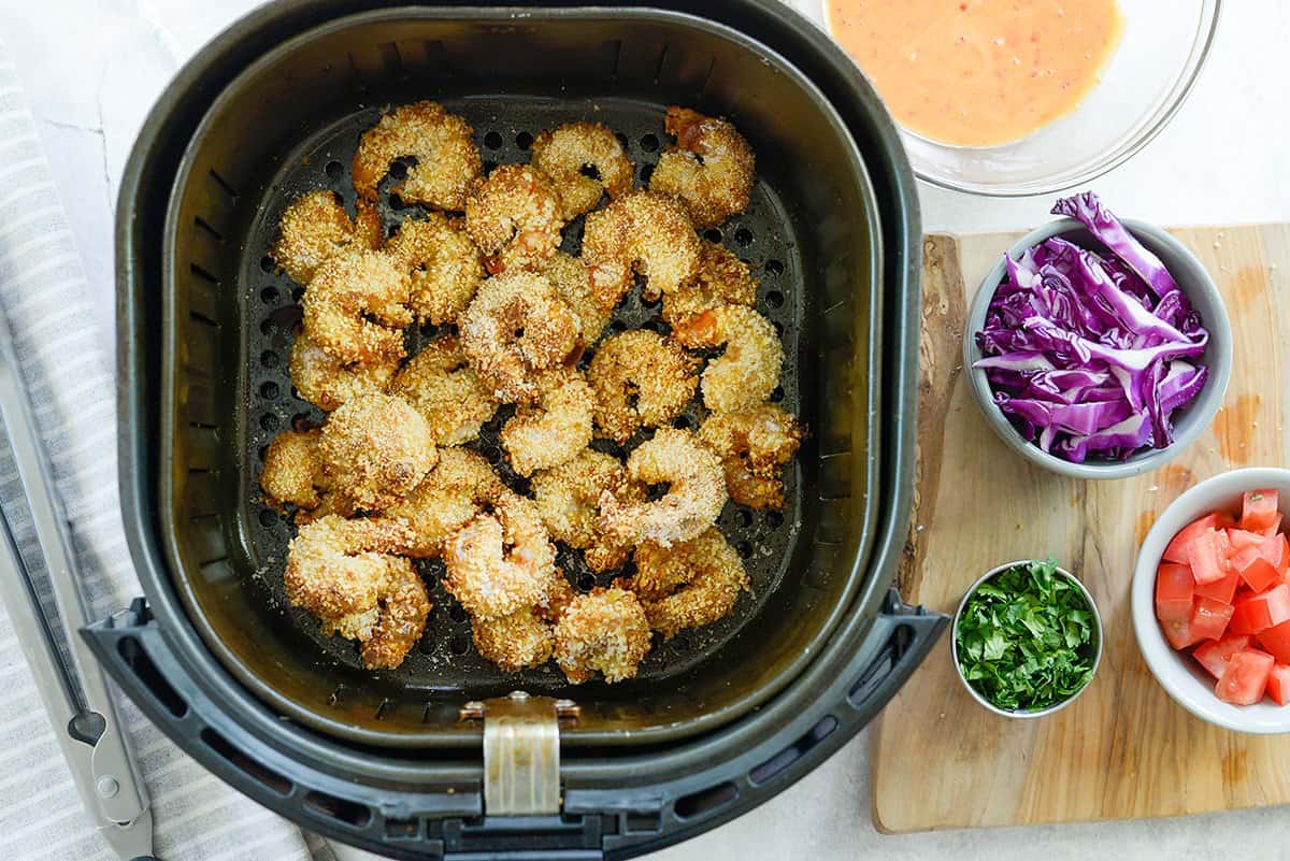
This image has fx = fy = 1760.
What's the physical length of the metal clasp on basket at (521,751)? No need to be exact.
4 cm
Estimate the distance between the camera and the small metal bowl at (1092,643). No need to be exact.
70 cm
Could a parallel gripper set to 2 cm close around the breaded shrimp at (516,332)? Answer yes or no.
No
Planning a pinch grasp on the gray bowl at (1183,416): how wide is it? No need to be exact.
10 cm
